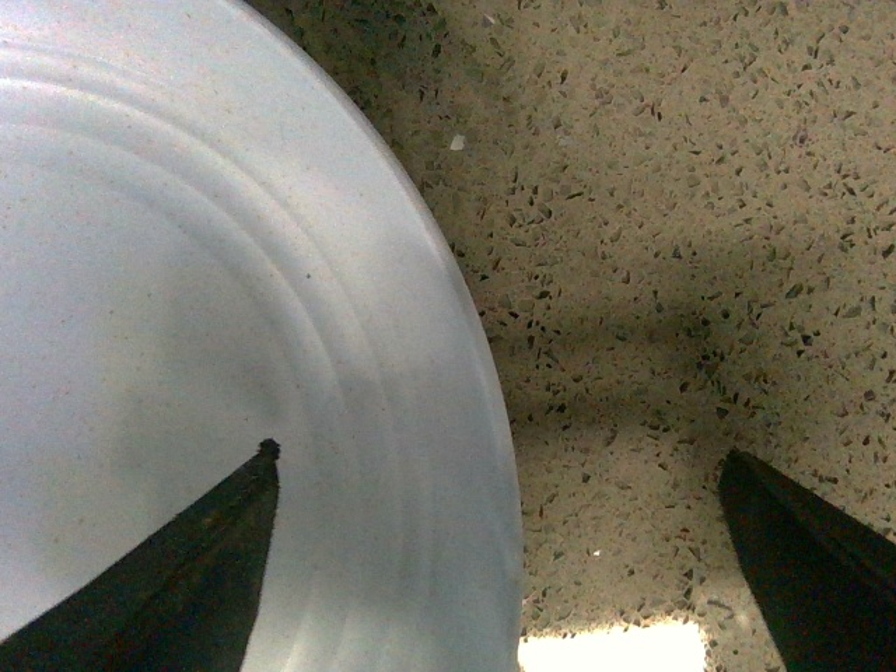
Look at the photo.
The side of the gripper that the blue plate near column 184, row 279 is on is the left.
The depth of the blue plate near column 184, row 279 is 0.11 meters.
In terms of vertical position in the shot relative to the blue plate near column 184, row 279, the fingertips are further down.
